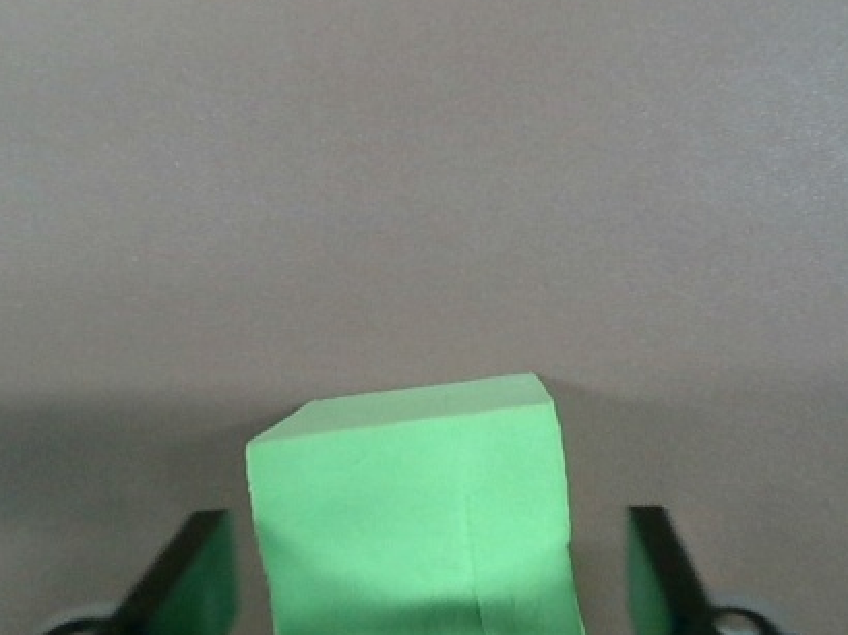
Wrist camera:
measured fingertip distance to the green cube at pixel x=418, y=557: 1.9 centimetres
